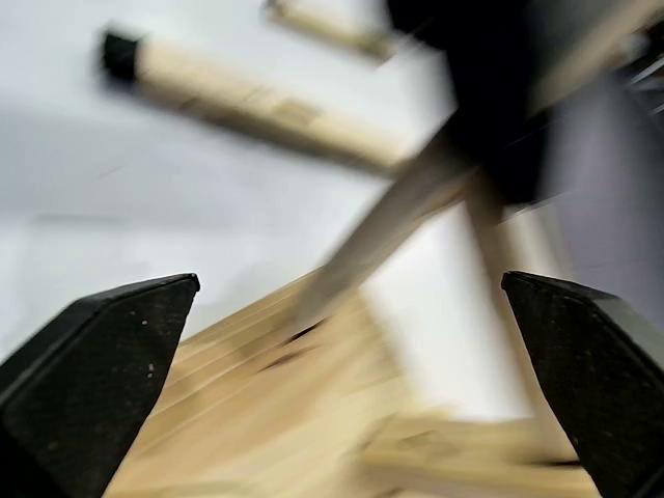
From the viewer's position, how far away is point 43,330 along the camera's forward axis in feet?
0.200

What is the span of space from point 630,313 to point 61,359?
0.354 ft

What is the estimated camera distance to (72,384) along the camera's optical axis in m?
0.058

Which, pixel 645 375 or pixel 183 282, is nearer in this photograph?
pixel 645 375

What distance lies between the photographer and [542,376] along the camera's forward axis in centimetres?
8.4

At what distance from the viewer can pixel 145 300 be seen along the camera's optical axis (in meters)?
0.081

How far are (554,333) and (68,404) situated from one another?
105 mm

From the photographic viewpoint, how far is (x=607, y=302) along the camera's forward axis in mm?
66

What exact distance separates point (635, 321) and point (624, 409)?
1.7cm

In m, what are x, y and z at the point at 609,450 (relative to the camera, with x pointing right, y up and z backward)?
(0.053, -0.037, -0.062)

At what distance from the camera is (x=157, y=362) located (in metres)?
0.077

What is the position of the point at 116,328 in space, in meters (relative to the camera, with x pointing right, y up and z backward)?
(-0.048, -0.014, -0.067)

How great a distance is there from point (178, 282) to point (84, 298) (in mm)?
24

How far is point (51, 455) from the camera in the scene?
0.059 meters

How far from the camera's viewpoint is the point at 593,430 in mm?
66

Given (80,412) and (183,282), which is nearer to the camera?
(80,412)
